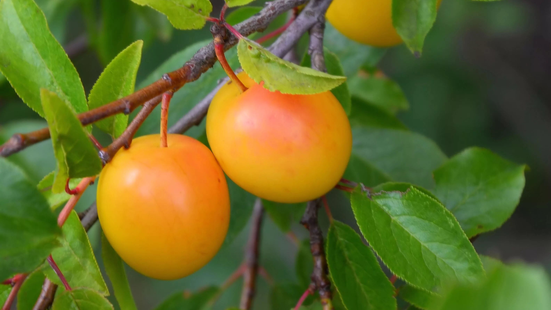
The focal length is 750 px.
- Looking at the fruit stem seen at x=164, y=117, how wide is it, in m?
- The fruit stem seen at x=164, y=117: about 0.002 metres.
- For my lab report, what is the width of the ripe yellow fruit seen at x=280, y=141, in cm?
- Maybe 3.3 centimetres.
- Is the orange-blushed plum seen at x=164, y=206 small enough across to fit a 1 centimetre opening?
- No.
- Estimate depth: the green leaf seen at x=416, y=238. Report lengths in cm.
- Estimated at 17.9 centimetres.
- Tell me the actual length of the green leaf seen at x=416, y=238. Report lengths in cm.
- 3.6 centimetres, roughly.
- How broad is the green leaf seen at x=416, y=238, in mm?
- That'd be about 20 millimetres.
